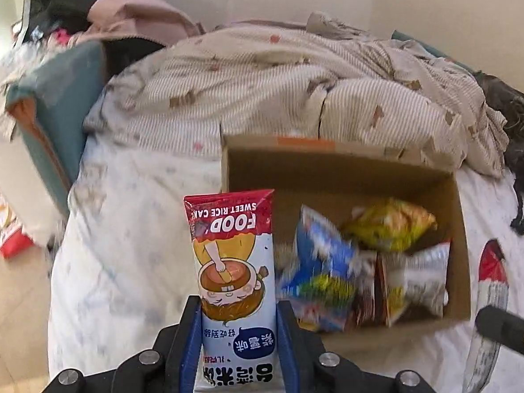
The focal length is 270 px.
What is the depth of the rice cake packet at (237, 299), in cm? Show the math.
Real size ≈ 3.2 cm
Edges: (201, 302), (275, 297)
Size in pixels = √((275 - 201)² + (302 - 297)²) = 74 px
Depth = focal length · real size / size in pixels = 270 · 3.2 / 74 = 11.7 cm
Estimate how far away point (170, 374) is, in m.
0.07
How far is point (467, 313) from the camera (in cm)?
22.2
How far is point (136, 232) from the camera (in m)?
0.38
